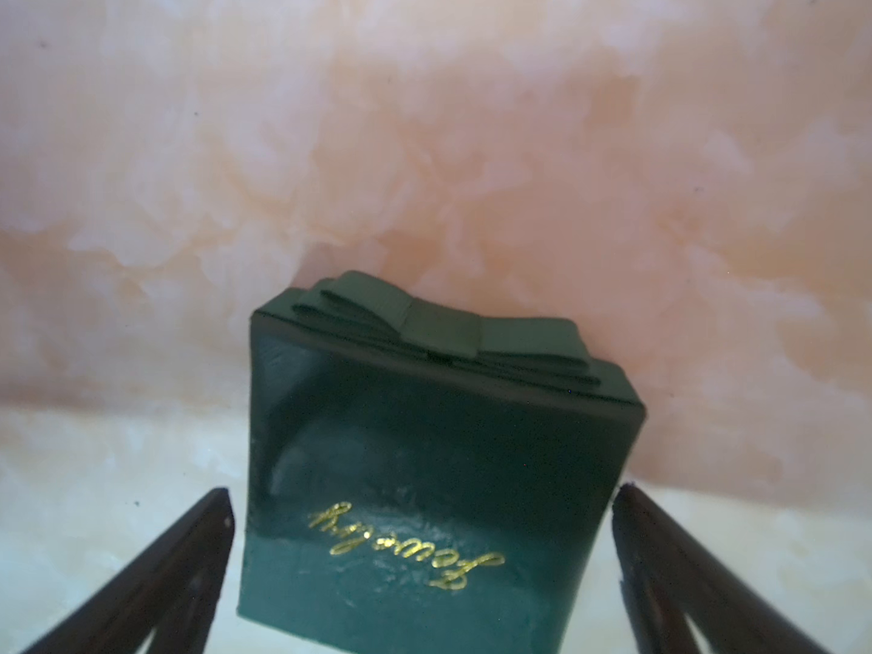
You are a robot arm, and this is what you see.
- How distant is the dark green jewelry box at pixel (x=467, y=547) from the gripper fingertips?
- 1.5 cm
